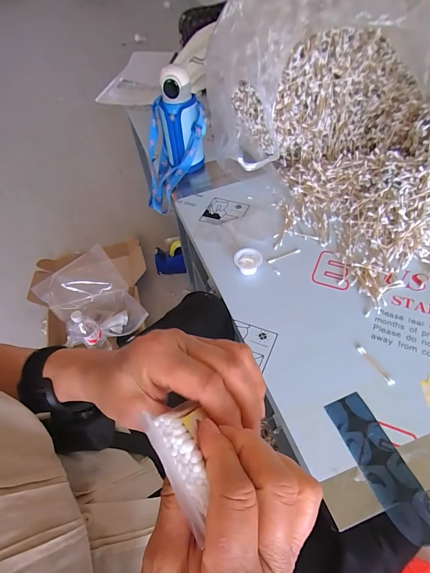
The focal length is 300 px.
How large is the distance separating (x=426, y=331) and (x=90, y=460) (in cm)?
54.3

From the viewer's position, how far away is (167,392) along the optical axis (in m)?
0.19

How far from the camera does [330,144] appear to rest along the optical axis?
2.609 feet

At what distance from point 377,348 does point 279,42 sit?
2.121 ft

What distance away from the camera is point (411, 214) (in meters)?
0.60

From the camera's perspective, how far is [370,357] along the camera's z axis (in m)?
0.48

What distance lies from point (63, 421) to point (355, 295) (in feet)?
1.67

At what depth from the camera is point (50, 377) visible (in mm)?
236

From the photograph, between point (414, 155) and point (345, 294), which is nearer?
point (345, 294)

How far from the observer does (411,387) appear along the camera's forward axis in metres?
0.45

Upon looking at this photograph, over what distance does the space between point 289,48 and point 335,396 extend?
2.337ft

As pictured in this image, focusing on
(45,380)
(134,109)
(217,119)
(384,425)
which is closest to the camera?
(45,380)

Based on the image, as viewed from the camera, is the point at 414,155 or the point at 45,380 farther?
the point at 414,155

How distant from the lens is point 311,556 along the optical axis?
0.36 metres

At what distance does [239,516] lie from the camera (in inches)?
4.75

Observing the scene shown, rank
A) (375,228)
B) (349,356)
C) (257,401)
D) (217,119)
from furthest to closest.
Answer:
(217,119) → (375,228) → (349,356) → (257,401)

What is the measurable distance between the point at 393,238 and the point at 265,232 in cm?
24.9

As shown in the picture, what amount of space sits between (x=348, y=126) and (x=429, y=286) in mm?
434

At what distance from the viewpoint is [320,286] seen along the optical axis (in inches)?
23.03

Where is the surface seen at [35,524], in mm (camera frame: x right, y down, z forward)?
(-107, 142, 160)

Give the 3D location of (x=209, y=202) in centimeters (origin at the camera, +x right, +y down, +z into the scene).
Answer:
(-1.2, -19.0, 77.7)

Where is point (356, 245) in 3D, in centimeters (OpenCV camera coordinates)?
(29.0, -7.3, 63.6)
